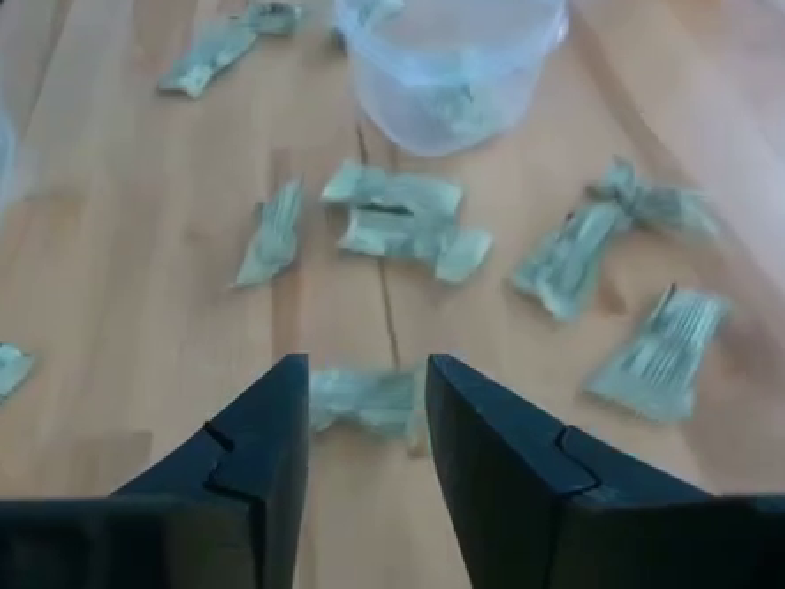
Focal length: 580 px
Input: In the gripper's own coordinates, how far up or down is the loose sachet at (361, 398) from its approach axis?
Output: 48 mm down
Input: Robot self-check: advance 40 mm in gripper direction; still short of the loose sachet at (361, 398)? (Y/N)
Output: Y
